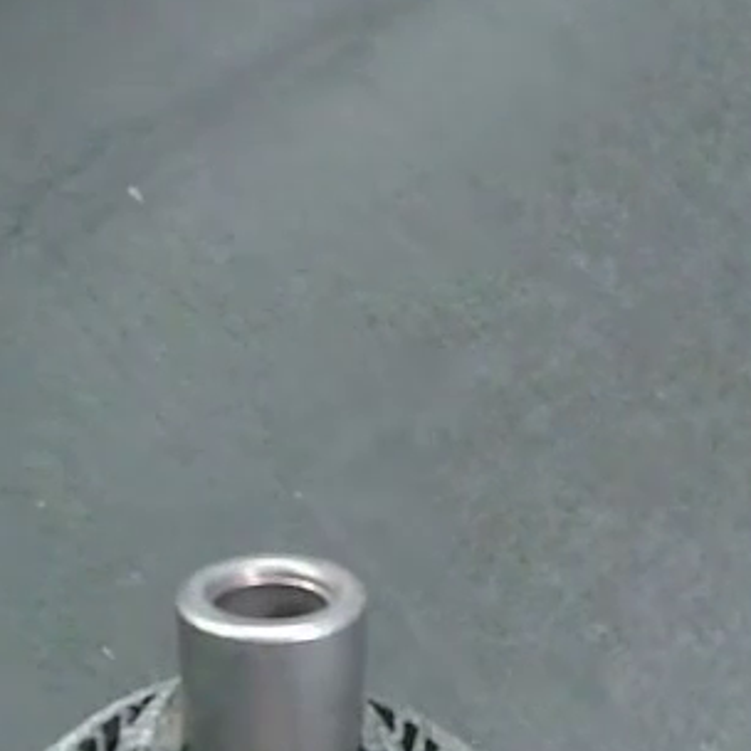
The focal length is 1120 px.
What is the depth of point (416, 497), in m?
0.227
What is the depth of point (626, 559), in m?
0.225
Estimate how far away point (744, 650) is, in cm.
22.0
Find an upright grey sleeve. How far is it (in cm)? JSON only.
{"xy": [270, 697], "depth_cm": 11.3}
